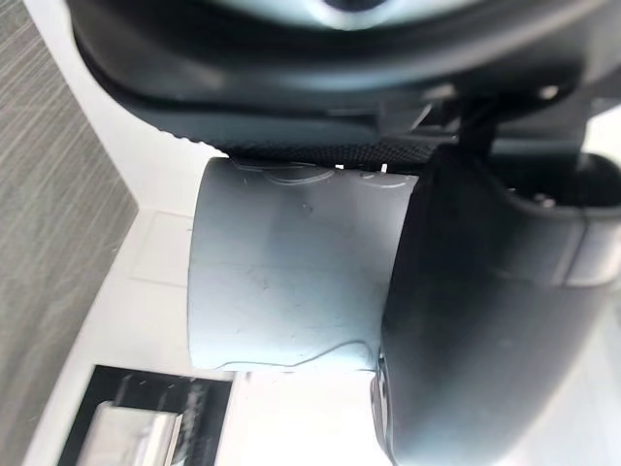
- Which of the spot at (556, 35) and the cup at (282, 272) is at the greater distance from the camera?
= cup at (282, 272)
